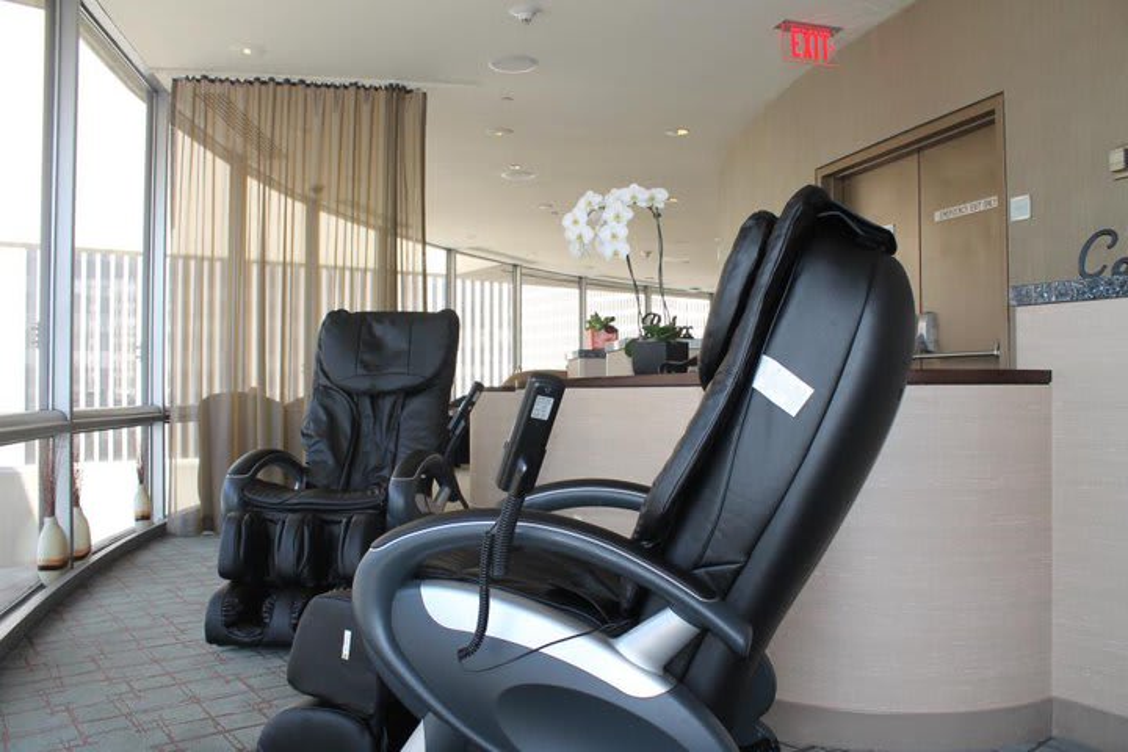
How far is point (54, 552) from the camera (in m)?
3.63
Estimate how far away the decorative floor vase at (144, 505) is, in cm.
516.8
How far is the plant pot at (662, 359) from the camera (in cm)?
278.1
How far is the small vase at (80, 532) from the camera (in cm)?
400.6
